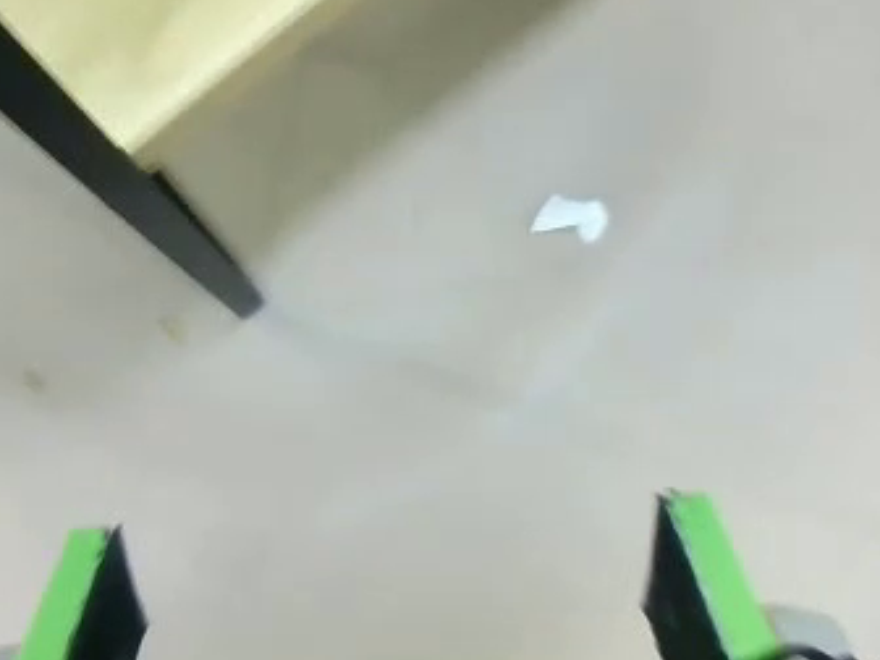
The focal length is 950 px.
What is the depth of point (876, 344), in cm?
31.7
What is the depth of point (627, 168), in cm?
34.4
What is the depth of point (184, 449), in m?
0.342
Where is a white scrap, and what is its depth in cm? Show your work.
Location: (561, 216)
Endpoints: (541, 211), (608, 224)
Size in the image = √((608 − 541)² + (224 − 211)²) = 68 px
True size ≈ 2.6 cm
Distance = focal length × true size ÷ size in the image = 950 × 2.6 ÷ 68 = 36.3 cm
